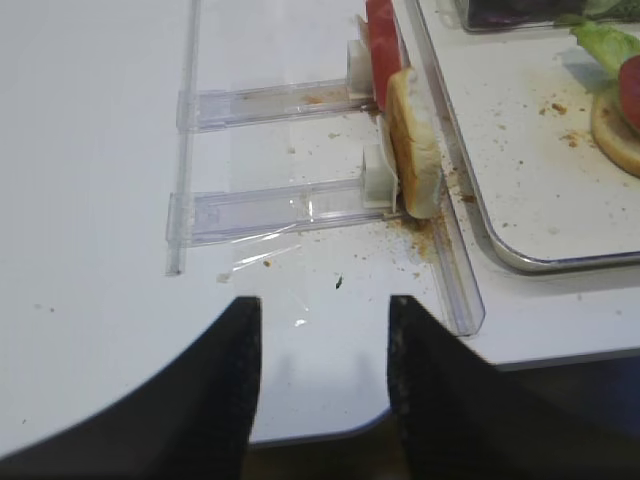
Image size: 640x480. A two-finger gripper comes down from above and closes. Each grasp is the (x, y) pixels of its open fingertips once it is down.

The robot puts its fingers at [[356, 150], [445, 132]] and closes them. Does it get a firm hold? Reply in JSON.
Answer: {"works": true}

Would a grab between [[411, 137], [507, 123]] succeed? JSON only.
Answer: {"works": false, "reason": "finger_hits_object"}

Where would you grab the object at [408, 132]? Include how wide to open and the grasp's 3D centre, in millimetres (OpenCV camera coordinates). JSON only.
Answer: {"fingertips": [[360, 152], [442, 135]], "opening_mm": 49, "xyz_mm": [46, -42, 284]}

